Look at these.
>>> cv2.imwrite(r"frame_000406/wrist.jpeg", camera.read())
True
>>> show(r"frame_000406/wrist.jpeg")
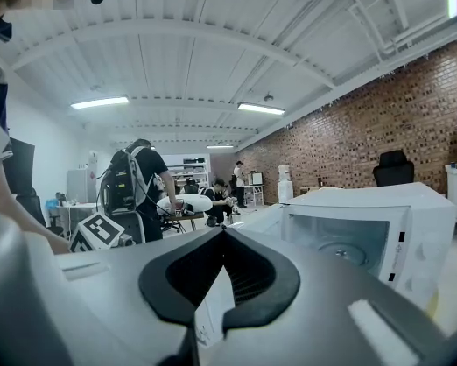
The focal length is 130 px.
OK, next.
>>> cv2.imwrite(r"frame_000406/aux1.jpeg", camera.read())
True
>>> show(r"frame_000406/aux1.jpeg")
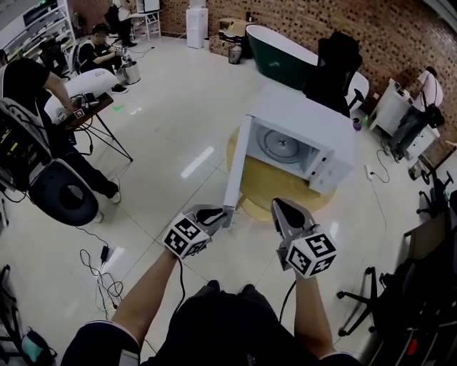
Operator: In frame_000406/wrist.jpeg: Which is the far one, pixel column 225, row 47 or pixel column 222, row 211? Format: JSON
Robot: {"estimate": "pixel column 222, row 211"}
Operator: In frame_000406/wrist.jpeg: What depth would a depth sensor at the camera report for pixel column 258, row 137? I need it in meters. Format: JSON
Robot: {"estimate_m": 4.62}
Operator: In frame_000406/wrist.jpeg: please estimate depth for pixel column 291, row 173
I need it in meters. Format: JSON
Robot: {"estimate_m": 3.63}
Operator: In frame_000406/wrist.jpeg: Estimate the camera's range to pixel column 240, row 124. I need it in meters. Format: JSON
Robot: {"estimate_m": 4.23}
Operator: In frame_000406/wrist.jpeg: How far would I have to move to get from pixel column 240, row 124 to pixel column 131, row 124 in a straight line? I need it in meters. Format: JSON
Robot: {"estimate_m": 3.57}
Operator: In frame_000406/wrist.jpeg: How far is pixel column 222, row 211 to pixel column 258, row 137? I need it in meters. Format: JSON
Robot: {"estimate_m": 3.09}
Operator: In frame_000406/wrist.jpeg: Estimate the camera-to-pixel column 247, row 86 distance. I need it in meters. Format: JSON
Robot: {"estimate_m": 2.30}
